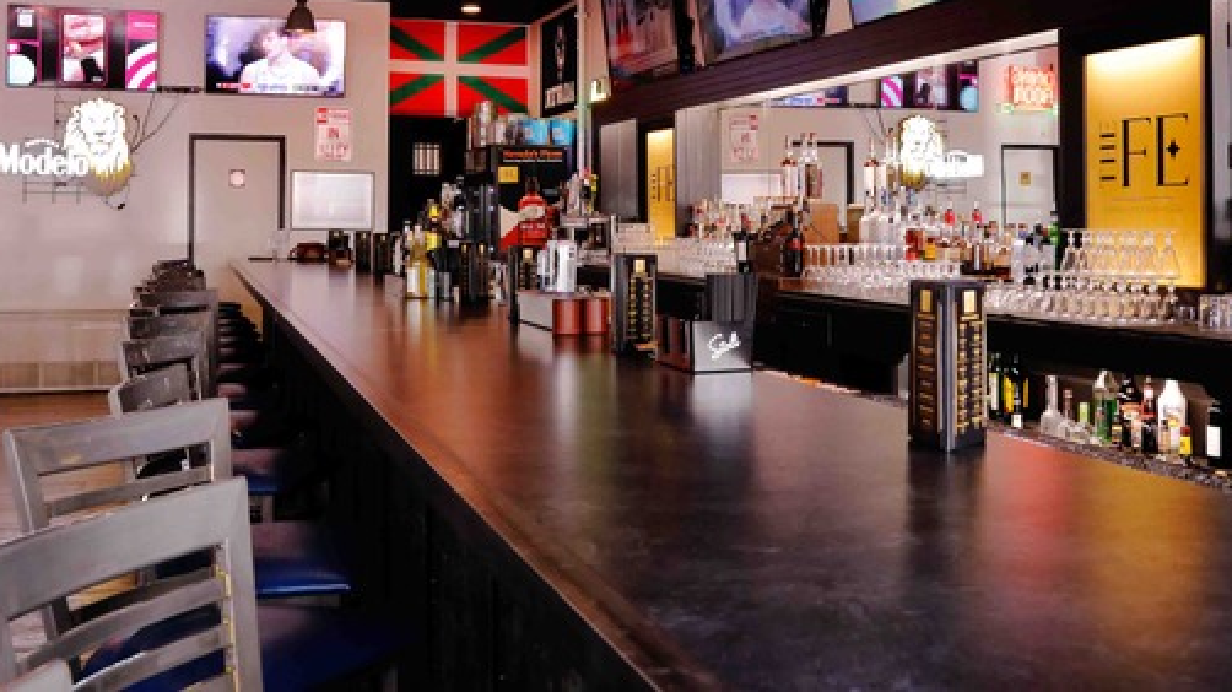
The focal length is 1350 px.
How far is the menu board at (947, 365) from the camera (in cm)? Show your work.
Endpoints: (948, 278), (947, 453)
Actual size ≈ 24.7 cm
Size in pixels = √((948 - 947)² + (453 - 278)²) = 175 px
Distance from the camera = focal length · actual size / size in pixels = 1350 · 24.7 / 175 = 190.5 cm
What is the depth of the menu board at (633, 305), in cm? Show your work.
Endpoints: (633, 253), (631, 356)
Actual size ≈ 25.0 cm
Size in pixels = √((633 - 631)² + (356 - 253)²) = 103 px
Distance from the camera = focal length · actual size / size in pixels = 1350 · 25.0 / 103 = 327.7 cm
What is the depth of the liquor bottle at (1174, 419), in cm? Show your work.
Endpoints: (1169, 379), (1176, 459)
Actual size ≈ 25.5 cm
Size in pixels = √((1176 - 1169)² + (459 - 379)²) = 80 px
Distance from the camera = focal length · actual size / size in pixels = 1350 · 25.5 / 80 = 430.3 cm
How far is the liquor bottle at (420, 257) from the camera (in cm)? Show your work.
Endpoints: (417, 223), (419, 299)
Actual size ≈ 30.1 cm
Size in pixels = √((419 - 417)² + (299 - 223)²) = 76 px
Distance from the camera = focal length · actual size / size in pixels = 1350 · 30.1 / 76 = 534.7 cm
